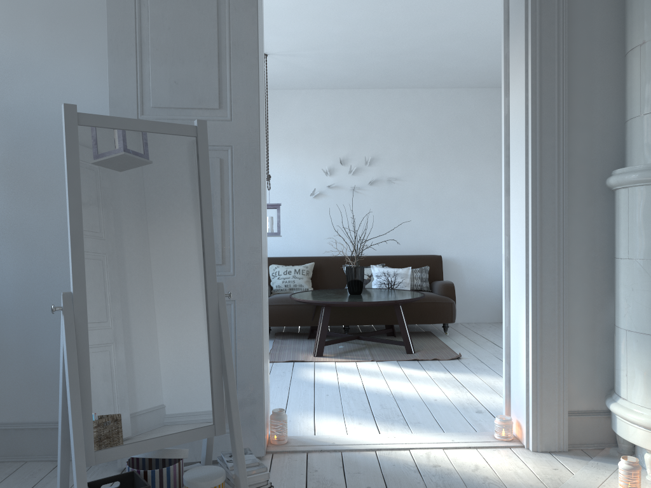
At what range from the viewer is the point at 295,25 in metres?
4.67

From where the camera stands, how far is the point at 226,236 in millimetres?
2624

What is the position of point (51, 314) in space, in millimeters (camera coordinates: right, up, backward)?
(-1327, -293, -2727)

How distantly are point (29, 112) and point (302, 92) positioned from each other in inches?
170

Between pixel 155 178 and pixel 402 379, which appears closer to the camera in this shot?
pixel 155 178

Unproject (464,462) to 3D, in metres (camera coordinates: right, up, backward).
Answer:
(0.65, -0.97, -2.63)

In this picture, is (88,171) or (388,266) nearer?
(88,171)

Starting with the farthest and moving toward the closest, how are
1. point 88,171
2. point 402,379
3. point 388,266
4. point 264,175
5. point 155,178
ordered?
1. point 388,266
2. point 402,379
3. point 264,175
4. point 155,178
5. point 88,171

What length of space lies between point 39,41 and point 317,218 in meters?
4.26

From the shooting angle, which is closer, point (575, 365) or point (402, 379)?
point (575, 365)

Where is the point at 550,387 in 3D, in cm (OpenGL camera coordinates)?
(109, -65, -273)

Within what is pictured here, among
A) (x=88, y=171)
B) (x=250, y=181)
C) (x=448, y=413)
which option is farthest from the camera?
(x=448, y=413)

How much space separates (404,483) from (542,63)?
2.03 metres

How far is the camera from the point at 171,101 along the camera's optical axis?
2.56 metres

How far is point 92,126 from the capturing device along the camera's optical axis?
1833 millimetres

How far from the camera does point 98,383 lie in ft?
5.86

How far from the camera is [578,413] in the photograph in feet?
9.15

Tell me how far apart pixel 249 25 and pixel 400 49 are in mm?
3022

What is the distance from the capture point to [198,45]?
101 inches

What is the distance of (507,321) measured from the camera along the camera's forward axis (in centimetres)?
303

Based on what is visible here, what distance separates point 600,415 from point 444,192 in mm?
4247

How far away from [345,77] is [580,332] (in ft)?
14.0

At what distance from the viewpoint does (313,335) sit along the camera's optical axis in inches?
231
